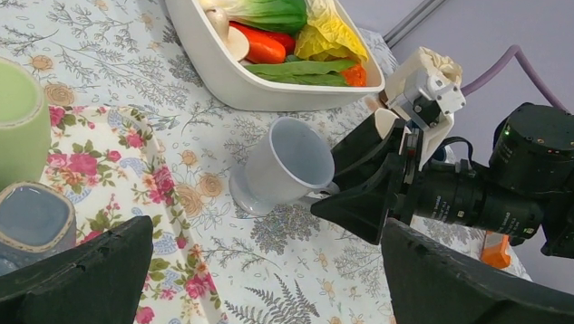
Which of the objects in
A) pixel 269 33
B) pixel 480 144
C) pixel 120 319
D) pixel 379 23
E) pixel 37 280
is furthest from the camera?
pixel 379 23

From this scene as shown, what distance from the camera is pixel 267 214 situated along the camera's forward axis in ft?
1.515

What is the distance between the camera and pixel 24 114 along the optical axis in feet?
0.766

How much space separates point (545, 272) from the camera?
861mm

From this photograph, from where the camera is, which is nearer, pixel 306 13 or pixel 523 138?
pixel 523 138

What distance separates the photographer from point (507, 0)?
886 mm

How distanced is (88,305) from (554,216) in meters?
0.379

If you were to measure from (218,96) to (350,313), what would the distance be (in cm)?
31.4

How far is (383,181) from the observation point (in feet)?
1.194

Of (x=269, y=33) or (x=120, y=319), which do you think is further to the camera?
(x=269, y=33)

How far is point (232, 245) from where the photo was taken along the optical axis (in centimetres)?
40.8

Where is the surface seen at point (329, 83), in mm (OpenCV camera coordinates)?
(61, -114, 576)

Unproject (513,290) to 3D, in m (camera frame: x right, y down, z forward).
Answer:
(0.046, 0.026, 0.079)

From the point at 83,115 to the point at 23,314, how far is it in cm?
33.9

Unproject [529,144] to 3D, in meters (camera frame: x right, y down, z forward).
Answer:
(0.183, -0.013, 0.302)

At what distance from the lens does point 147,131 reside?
0.399 m

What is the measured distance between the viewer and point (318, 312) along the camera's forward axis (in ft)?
1.423

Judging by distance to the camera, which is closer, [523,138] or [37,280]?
[37,280]

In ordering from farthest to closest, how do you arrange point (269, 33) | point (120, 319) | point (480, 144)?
point (480, 144)
point (269, 33)
point (120, 319)

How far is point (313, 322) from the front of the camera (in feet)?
1.384

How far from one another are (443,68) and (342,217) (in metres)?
0.505

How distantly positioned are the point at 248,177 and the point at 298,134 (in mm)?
74

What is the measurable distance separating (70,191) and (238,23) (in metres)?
0.353
